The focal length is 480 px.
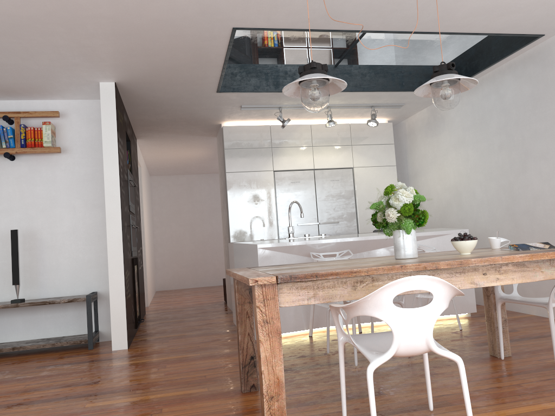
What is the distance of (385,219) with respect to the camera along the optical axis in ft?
8.92

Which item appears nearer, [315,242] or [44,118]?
[315,242]

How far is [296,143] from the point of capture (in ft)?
21.3

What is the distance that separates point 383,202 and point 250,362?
124cm

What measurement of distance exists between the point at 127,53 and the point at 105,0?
854 mm

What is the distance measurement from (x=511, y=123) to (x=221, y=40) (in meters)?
2.98

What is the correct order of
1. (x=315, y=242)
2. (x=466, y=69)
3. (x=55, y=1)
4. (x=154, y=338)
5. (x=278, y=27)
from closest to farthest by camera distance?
(x=55, y=1)
(x=278, y=27)
(x=315, y=242)
(x=154, y=338)
(x=466, y=69)

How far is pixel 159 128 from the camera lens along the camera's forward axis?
21.2ft

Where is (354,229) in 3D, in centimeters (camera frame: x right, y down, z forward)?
(105, 29, 656)

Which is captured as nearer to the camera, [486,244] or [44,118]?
[44,118]

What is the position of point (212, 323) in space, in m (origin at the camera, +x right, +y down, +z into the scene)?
(-0.75, 1.33, 5.54)

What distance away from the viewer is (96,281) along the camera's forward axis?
16.1 ft

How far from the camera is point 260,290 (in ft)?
7.05

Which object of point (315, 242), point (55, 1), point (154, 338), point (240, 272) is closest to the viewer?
point (240, 272)

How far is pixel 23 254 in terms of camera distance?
479 centimetres

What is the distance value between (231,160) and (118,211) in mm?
2099

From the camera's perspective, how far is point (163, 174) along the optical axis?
34.3ft

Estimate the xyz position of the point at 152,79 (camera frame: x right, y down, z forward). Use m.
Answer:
(-1.20, -1.22, 4.59)

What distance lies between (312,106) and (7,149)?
3.47m

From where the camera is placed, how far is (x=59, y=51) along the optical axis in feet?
12.5

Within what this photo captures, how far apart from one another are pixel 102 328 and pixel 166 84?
254cm

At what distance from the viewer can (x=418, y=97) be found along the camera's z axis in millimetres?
5860

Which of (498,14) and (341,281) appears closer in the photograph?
(341,281)
